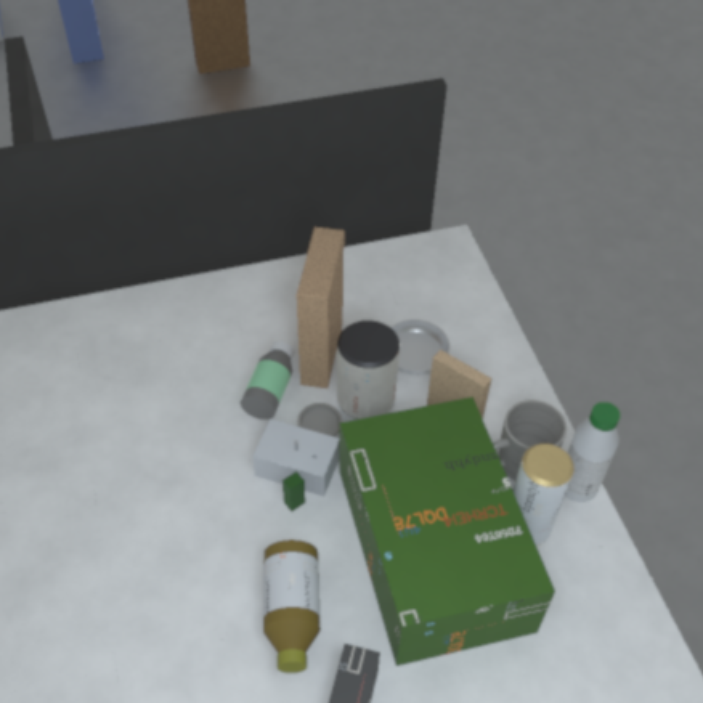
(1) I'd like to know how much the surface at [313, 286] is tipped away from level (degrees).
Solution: approx. 0°
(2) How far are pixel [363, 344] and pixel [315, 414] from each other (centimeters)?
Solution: approx. 12 centimetres
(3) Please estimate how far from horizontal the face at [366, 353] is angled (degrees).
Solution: approx. 1°
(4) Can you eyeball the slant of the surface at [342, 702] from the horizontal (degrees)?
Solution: approx. 0°
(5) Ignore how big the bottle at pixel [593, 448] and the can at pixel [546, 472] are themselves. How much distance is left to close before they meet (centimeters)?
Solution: approx. 4 centimetres
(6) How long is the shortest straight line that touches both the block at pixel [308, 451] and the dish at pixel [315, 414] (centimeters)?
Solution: approx. 1 centimetre
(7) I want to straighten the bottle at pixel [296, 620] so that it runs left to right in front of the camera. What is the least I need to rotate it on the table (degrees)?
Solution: approx. 87°
